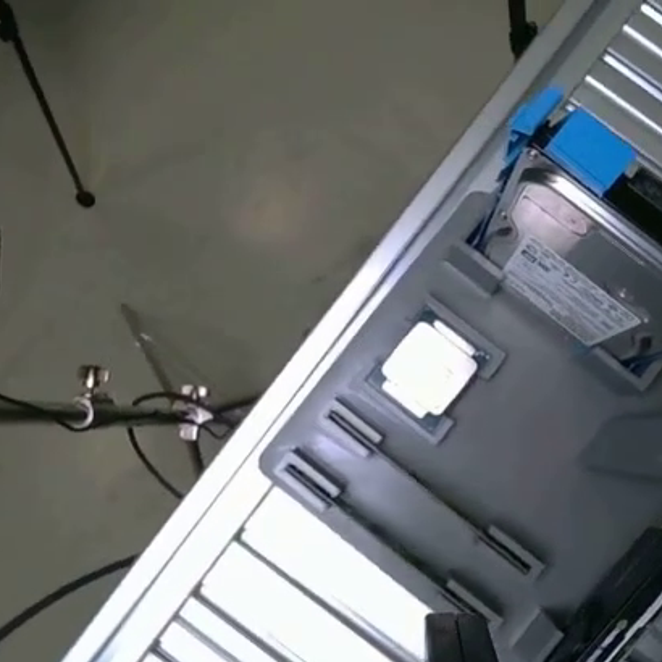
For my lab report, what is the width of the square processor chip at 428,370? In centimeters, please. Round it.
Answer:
Around 4 cm, I'd say.
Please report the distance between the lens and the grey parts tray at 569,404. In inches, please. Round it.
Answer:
About 14 in.
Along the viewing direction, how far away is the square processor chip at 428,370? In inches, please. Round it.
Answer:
It's about 14 in away.
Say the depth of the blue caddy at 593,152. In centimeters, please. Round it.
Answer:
22 cm from the camera.
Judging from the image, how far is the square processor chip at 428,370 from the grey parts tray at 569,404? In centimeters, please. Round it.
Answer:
Approximately 8 cm.
